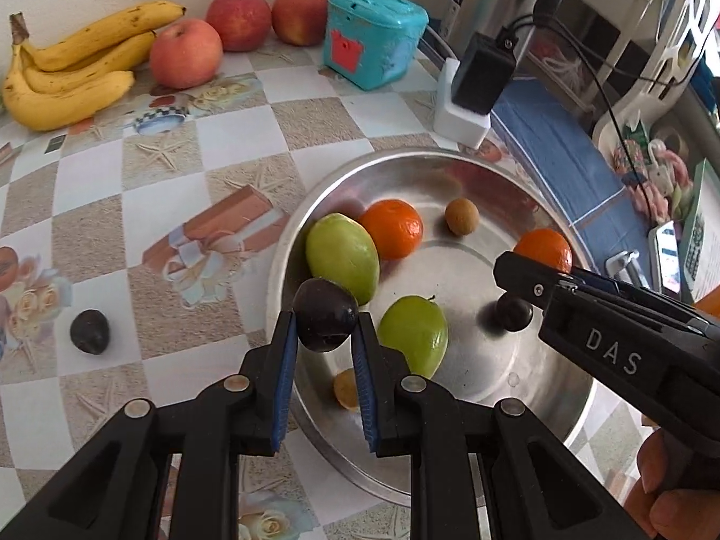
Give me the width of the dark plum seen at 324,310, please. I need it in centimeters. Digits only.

2.3

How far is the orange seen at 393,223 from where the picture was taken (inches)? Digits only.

7.5

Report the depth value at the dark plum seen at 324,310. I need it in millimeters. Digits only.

108

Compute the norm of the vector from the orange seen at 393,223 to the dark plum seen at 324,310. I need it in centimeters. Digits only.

9.8

